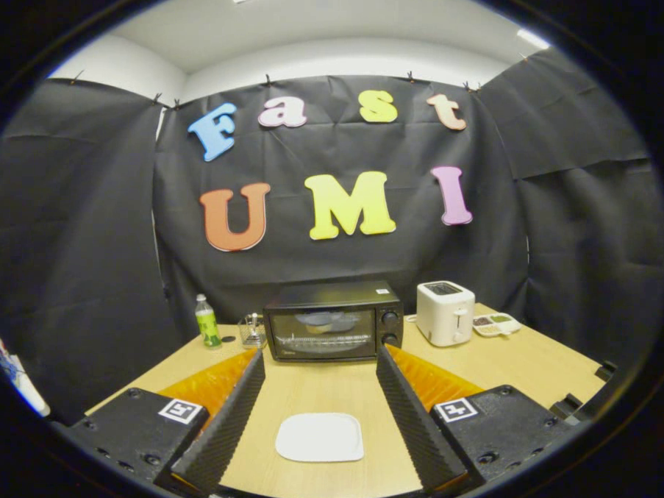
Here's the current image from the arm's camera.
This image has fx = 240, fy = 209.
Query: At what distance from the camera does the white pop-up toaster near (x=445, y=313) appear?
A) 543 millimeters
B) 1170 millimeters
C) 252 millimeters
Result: A)
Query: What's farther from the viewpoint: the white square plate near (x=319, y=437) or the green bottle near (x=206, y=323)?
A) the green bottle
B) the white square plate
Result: A)
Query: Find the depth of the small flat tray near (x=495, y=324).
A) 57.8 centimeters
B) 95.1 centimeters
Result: A)
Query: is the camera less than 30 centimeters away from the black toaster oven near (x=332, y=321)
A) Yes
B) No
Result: B)
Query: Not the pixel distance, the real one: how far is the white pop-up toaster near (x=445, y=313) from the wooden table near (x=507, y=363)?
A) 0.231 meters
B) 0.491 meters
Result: A)
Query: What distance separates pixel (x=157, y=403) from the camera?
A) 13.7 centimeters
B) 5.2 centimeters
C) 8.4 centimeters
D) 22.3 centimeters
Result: B)
